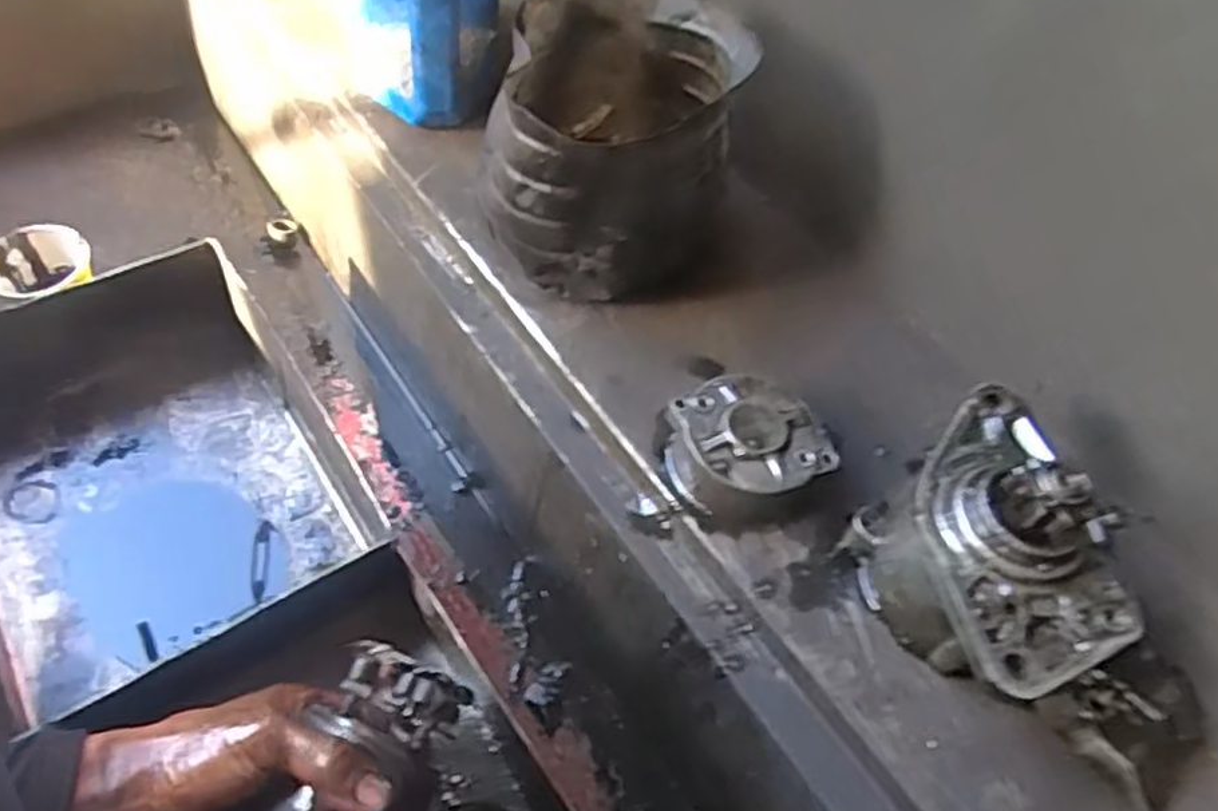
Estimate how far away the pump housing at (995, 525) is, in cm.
43.9
